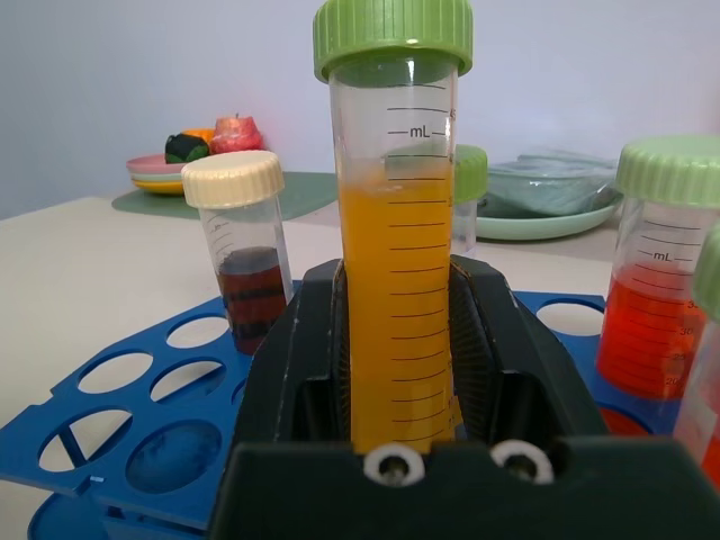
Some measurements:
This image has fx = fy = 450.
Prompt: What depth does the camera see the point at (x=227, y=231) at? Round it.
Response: Somewhere near 15 cm.

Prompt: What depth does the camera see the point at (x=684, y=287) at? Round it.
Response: Somewhere near 13 cm.

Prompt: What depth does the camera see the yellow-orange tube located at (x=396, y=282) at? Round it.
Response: Somewhere near 9 cm.

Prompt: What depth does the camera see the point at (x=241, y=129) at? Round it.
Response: Somewhere near 64 cm.

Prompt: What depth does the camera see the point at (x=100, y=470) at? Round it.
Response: Somewhere near 12 cm.

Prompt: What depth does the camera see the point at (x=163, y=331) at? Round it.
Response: Somewhere near 19 cm.

